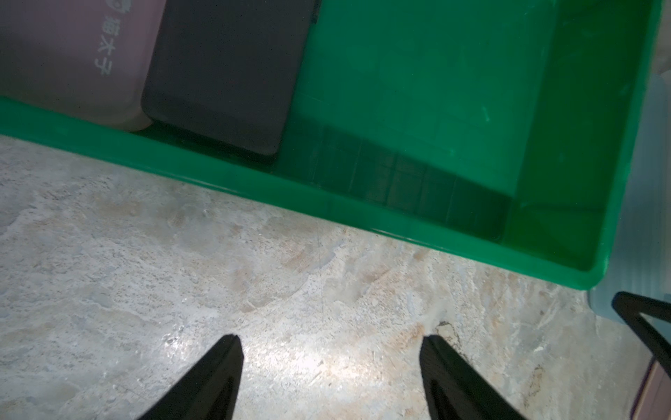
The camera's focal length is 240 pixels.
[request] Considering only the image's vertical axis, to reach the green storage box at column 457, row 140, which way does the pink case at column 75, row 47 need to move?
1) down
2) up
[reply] 1
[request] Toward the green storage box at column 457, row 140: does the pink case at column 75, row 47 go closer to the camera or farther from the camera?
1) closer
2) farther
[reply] 2
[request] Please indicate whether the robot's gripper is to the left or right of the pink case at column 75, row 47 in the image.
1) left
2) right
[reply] 2
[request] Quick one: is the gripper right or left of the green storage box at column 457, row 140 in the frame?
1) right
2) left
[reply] 2
